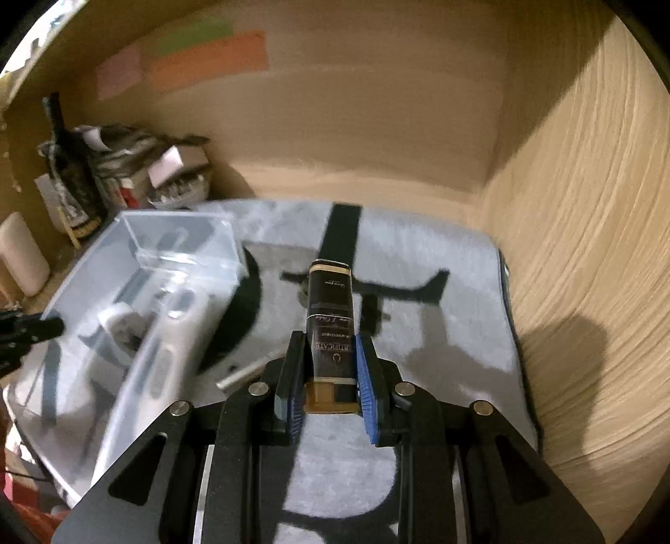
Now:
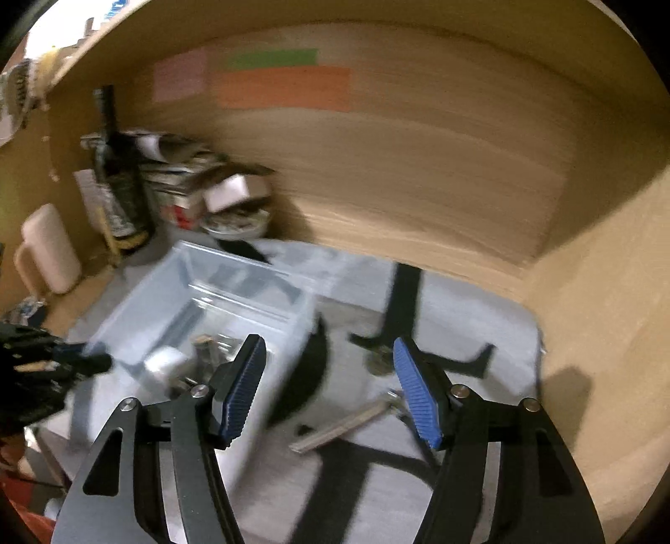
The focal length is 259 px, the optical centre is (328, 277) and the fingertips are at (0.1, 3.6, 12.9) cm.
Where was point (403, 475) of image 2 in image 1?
[344, 419]
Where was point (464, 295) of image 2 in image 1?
[408, 224]
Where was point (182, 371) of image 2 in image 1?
[126, 326]
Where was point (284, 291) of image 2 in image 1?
[217, 242]
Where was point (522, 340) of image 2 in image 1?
[481, 263]
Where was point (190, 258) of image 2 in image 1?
[130, 225]
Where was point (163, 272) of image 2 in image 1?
[108, 239]
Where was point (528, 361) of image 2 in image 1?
[491, 284]
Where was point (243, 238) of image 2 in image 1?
[184, 204]
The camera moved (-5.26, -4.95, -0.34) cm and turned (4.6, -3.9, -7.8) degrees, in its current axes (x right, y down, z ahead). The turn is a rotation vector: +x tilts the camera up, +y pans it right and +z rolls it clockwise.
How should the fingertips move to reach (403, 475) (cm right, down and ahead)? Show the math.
In image 1: (344, 419)
Lens distortion: too large to triangulate
Depth by eye: about 16.3 cm
Right of the camera: about 6.3 cm
Down from the camera: about 16.6 cm
From the fingertips = (right, down, depth) - fingertips = (6.3, 16.6, 16.3) - (0.1, 3.6, 12.9) = (6.2, 13.0, 3.4) cm
If I closed now, would that point be between the fingertips? no
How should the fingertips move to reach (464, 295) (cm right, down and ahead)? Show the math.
In image 1: (408, 224)
Lens distortion: too large to triangulate
Depth by eye: about 30.5 cm
Right of the camera: about 17.8 cm
Down from the camera: about 2.4 cm
From the fingertips = (right, down, depth) - fingertips = (17.8, 2.4, 30.5) - (0.1, 3.6, 12.9) = (17.7, -1.2, 17.6) cm
If I closed now, would that point be between the fingertips? no
